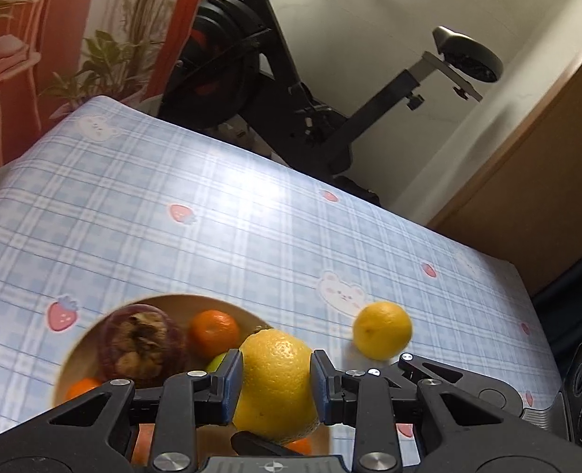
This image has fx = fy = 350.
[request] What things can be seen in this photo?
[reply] A round tray of assorted fruit, a yellow fruit outside the tray, a checked tablecloth, black gripper fingers, a potted plant and what looks like exercise equipment.
[request] closest to cam between the large yellow orange at (277, 386) and the dark purple fruit at (138, 345)?
[reply] the large yellow orange
[request] Is the separation between the blue plaid cloth at (188, 220) and the camera under 60 cm? Write 1 for yes and 0 for no.
[reply] 1
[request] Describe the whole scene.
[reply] Black gripper fingers are around a yellow fruit over a round tray of mixed fruit, on a table covered with a light blue and white checked cloth. Another yellow fruit sits on the cloth outside the tray. Behind the table are a dark piece of equipment that looks like an exercise bike, a green plant and a pale wall.
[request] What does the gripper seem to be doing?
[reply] It seems to be picking up a yellow fruit from the round tray or placing it there.
